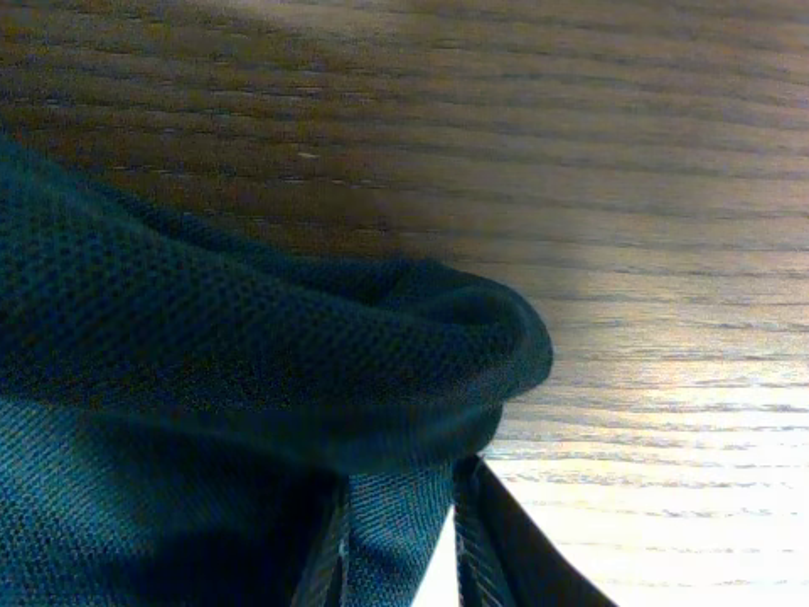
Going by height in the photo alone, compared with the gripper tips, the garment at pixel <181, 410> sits higher.
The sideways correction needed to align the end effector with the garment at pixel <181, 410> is 2.8 centimeters left.
